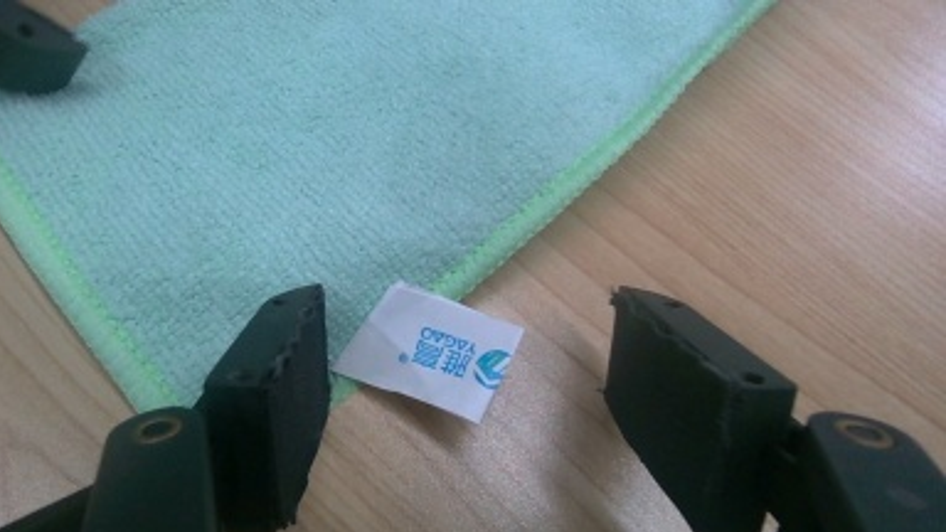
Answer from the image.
Query: What's the depth of the small white care label located at x=429, y=350 in this frame?
(A) 0.107 m (B) 0.173 m
Result: A
Query: How wide do my fingers need to spread to hold the small white care label located at x=429, y=350? Use metres.
Result: 0.020 m.
Query: Determine the length of the small white care label located at x=429, y=350.
(A) 0.058 m (B) 0.014 m (C) 0.029 m
Result: C
Query: Could you estimate how far the cloth located at x=284, y=144 is from the camera?
(A) 0.064 m (B) 0.117 m (C) 0.035 m (D) 0.215 m
Result: B
